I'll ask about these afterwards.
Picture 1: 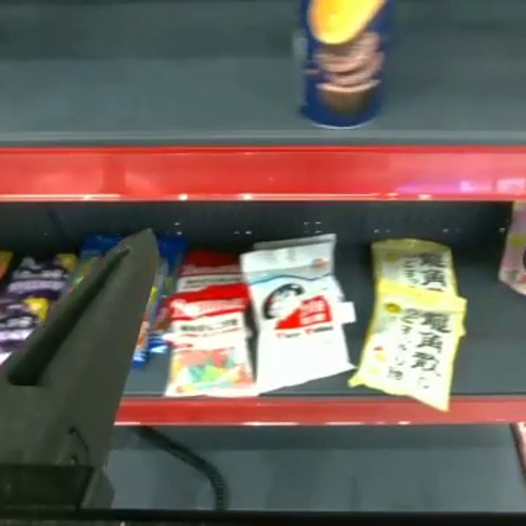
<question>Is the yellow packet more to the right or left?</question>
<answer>Right.</answer>
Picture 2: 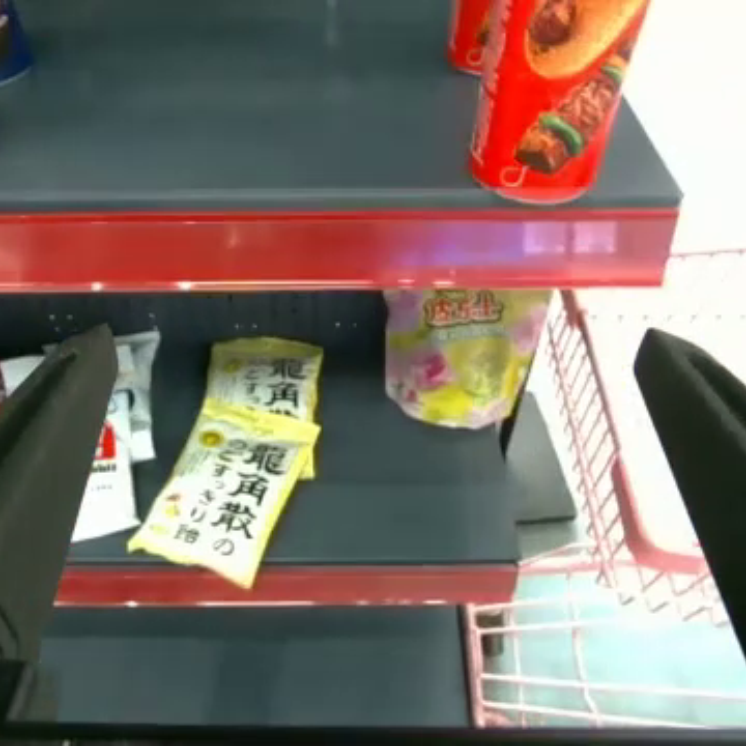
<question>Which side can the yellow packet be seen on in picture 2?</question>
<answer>Left.</answer>
